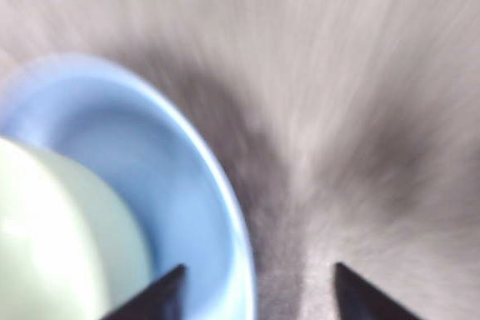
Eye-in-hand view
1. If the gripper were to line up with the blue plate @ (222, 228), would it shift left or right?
Compared with the jaws, the blue plate @ (222, 228) is off to the left.
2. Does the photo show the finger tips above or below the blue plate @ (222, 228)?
In the photo, the finger tips are below the blue plate @ (222, 228).
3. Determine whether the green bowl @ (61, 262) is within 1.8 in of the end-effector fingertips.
no
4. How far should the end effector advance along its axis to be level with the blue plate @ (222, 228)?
In the gripper's forward direction, the gap from the tips to the blue plate @ (222, 228) measures 1.7 in.
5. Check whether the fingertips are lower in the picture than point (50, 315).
No.
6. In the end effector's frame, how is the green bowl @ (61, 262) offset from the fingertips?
Measured from the fingertips in the gripper's own frame, the green bowl @ (61, 262) lies 3.7 in left, 1.0 in down and 1.9 in forward.
